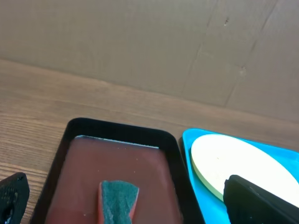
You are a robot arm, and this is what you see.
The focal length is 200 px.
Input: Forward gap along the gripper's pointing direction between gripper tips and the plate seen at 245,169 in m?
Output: 0.224 meters
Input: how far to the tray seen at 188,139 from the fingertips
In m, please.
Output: 0.356 meters
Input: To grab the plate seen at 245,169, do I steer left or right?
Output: Right
